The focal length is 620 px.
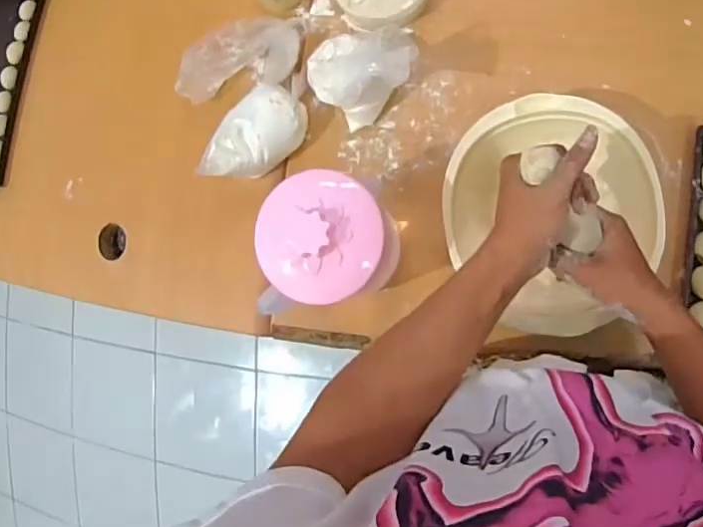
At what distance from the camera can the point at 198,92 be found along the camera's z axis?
728 millimetres

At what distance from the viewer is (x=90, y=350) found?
5.258 ft

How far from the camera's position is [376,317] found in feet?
2.176

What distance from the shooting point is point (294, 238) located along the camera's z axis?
534 millimetres

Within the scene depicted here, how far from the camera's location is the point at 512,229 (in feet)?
1.464

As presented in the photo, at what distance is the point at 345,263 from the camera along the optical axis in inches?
21.10

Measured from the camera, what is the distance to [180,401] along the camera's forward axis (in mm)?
1551

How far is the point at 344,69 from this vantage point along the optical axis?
60.8cm

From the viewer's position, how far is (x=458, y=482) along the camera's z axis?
1.103 ft
